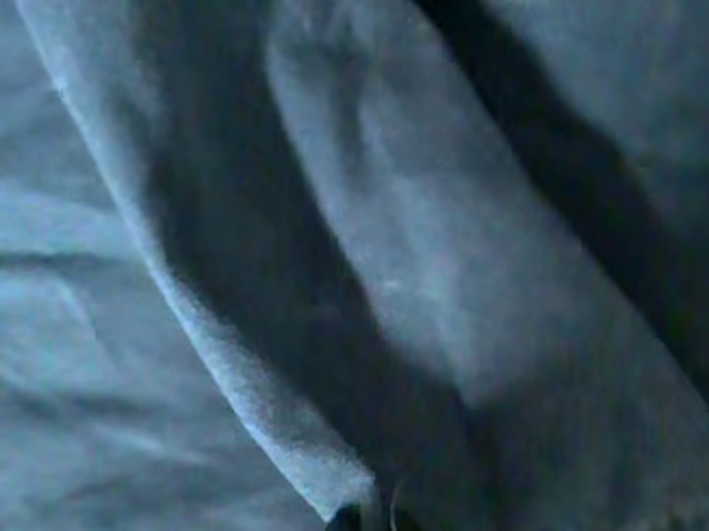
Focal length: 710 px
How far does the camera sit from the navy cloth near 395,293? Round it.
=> 11 cm
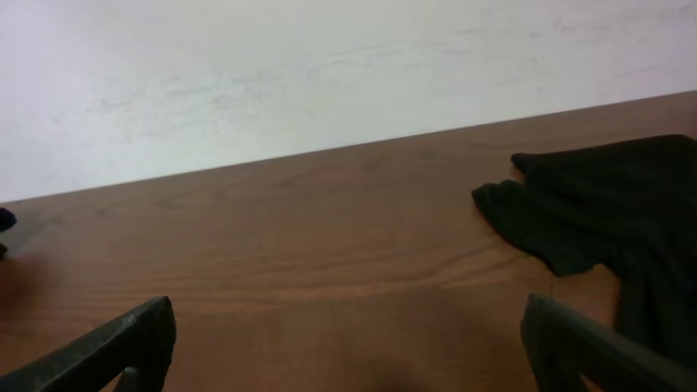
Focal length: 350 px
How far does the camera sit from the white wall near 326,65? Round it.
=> 55 cm
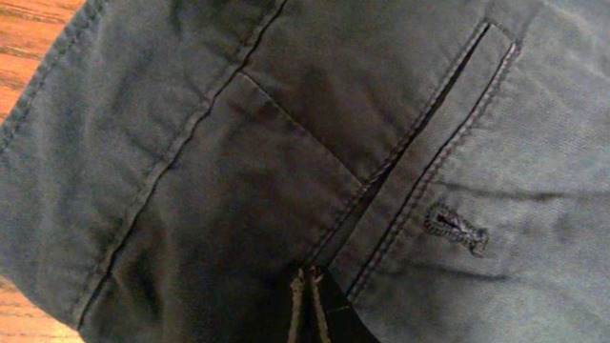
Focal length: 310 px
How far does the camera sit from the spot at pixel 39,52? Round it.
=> 9 cm
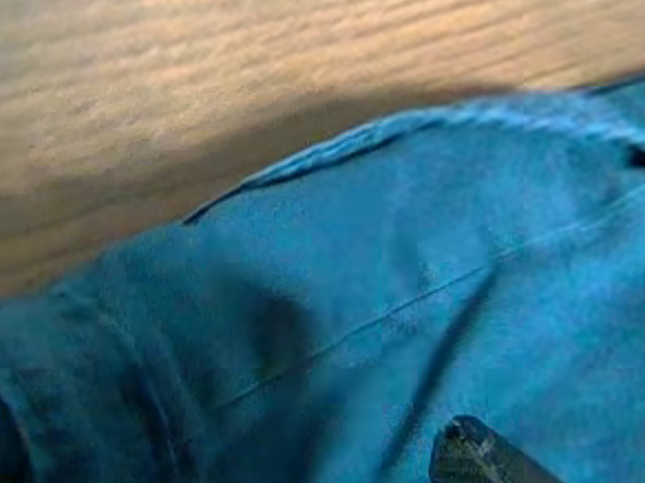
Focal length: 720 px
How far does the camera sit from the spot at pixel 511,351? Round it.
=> 15 cm
